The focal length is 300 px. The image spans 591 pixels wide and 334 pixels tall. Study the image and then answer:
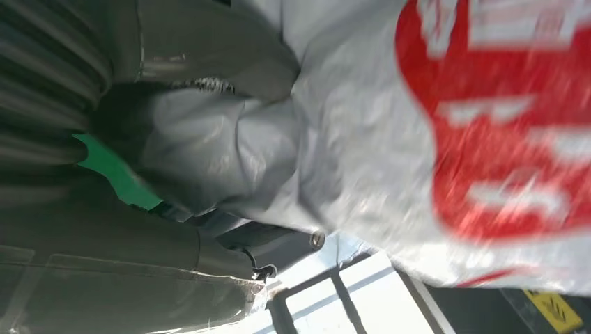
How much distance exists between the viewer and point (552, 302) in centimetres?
21.9

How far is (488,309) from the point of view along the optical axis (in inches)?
8.95

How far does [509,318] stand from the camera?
0.221 metres
